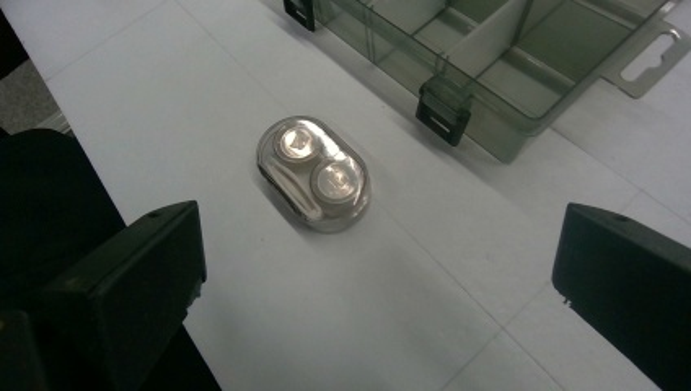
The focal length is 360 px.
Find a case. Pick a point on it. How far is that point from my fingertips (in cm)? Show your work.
Where the fingertips would meet: pixel (372, 215), depth ≈ 11.2 cm
Case: pixel (315, 173), depth ≈ 16.9 cm
Forward = object depth − fingertip depth = 16.9 − 11.2 = 5.7 cm
Right of the fingertips ≈ -2.3 cm
Down from the fingertips ≈ -1.7 cm
Distance = √(forward² + right² + down²) = √(5.7² + (-2.3)² + (-1.7)²) = 6.4 cm
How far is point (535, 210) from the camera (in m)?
0.167
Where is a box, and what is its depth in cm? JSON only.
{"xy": [489, 56], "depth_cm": 18.9}
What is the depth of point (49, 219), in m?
0.217
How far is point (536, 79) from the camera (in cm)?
19.2
